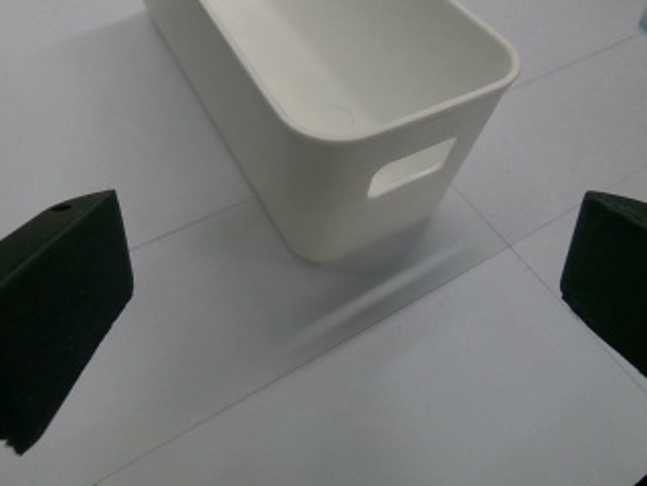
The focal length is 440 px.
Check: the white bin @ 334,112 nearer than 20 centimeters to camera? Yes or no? no
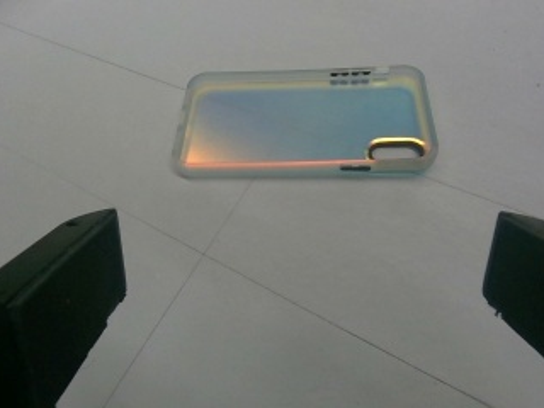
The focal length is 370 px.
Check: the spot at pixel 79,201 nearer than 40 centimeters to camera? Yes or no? yes
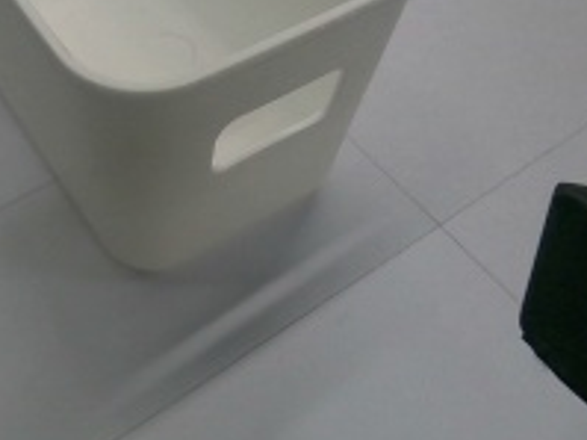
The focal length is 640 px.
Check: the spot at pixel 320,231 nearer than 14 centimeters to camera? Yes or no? no
